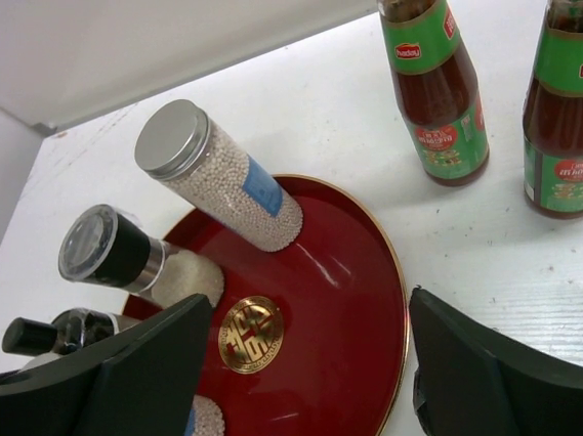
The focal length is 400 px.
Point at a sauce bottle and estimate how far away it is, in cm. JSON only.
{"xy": [435, 81], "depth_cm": 23.5}
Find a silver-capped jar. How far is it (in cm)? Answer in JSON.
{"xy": [182, 150], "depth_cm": 25.9}
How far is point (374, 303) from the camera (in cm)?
32.1
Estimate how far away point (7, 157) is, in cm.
72.3
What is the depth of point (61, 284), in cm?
52.8
